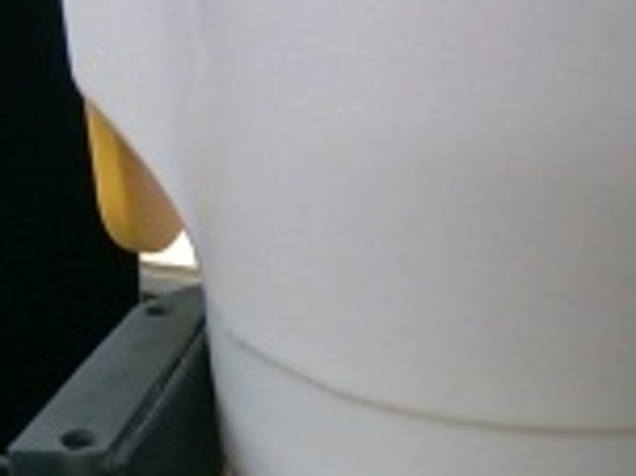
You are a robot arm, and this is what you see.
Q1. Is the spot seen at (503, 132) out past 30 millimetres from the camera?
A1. yes

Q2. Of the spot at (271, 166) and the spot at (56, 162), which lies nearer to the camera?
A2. The closer one is the spot at (271, 166).

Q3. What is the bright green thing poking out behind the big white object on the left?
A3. It's yellow, not green.

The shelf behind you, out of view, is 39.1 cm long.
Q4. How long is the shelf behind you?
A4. The shelf behind me is 39.1 cm long.

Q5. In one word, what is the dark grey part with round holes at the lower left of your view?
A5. Gripper

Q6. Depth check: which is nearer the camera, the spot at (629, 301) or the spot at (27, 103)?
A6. The spot at (629, 301), it seems.

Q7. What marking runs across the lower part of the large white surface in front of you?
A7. A thin, curved brownish line.

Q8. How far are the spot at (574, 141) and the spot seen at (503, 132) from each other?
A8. About 4 millimetres, straight-line.

